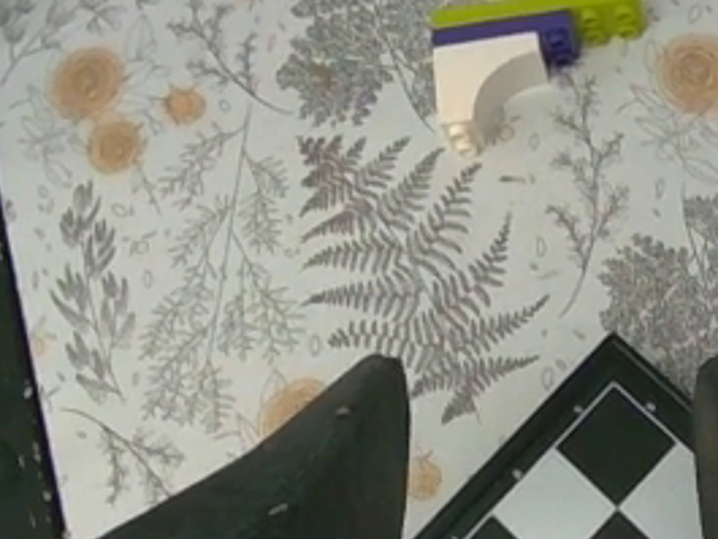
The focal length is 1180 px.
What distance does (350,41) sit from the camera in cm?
57.9

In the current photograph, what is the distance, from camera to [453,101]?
1.700ft

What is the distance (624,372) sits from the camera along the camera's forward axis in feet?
1.540

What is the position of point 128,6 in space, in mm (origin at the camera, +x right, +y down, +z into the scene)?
(-115, -135, 622)

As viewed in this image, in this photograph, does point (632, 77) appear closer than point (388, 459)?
No

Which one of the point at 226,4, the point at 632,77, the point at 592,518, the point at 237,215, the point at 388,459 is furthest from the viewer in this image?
the point at 226,4

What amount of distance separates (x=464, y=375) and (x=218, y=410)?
112mm

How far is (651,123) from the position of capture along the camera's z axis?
52.1cm

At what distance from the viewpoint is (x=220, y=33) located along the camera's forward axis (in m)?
0.602

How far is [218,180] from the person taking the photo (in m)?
0.575

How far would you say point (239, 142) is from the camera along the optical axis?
578mm

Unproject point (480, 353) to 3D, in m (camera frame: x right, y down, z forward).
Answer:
(0.054, 0.036, 0.511)

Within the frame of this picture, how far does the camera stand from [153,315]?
0.562 metres

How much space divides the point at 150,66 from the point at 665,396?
12.14 inches

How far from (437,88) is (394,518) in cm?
43.8

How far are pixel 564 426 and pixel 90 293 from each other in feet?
0.776

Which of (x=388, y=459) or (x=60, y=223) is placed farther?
(x=60, y=223)

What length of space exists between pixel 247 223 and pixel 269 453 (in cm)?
45.6

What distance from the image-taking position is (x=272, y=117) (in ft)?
1.895

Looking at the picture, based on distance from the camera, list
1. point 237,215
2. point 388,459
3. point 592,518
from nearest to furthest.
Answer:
point 388,459 < point 592,518 < point 237,215

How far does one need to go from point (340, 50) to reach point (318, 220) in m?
0.089

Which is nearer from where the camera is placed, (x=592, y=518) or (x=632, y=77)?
(x=592, y=518)

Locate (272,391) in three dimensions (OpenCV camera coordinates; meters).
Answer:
(-0.036, 0.053, 0.533)
